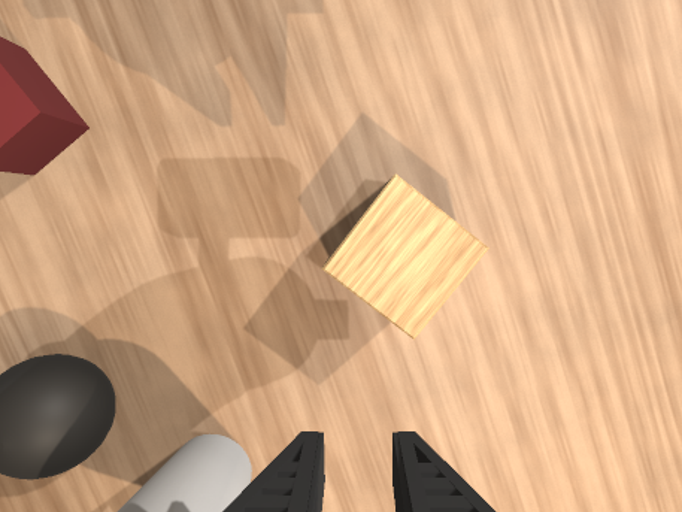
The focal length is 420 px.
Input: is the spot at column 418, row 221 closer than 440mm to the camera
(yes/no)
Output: yes
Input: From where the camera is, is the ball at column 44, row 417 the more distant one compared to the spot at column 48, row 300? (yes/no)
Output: no
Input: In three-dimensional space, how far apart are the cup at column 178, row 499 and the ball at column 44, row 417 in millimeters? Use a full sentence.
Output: From the cup at column 178, row 499 to the ball at column 44, row 417 it is 76mm.
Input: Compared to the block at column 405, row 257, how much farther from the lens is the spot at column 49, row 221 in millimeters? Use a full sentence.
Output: Depth-wise, the spot at column 49, row 221 exceeds the block at column 405, row 257 by 60mm.
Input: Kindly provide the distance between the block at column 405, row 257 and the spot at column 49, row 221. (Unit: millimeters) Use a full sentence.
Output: The distance from the block at column 405, row 257 to the spot at column 49, row 221 is 208mm.
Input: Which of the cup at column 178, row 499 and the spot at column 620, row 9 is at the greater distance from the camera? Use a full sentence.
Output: Measured from the camera, the farther of the cup at column 178, row 499 and the spot at column 620, row 9 is the spot at column 620, row 9.
